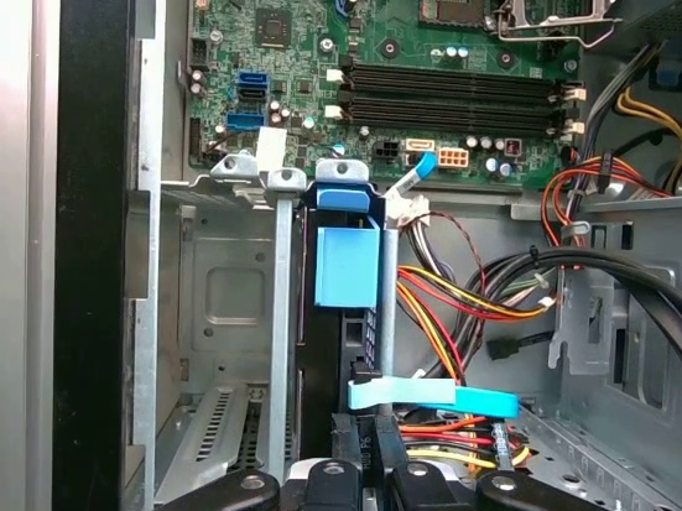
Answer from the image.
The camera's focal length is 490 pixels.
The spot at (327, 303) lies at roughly 16.1 cm from the camera.
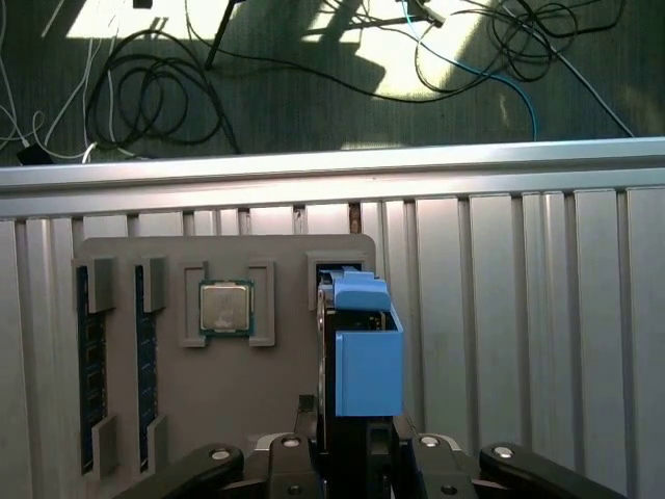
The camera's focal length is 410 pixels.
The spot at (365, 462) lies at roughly 11.6 cm from the camera.
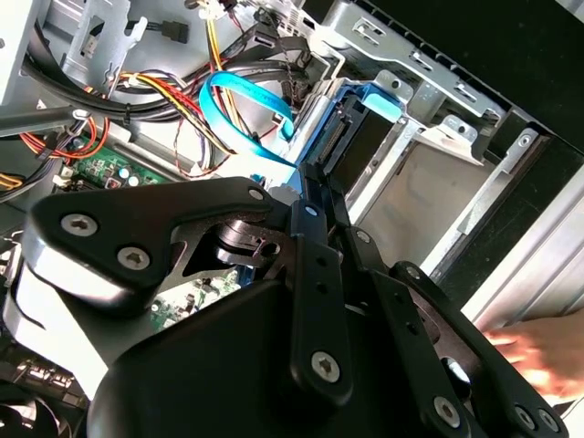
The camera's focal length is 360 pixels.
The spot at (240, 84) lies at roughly 18.4 cm from the camera.
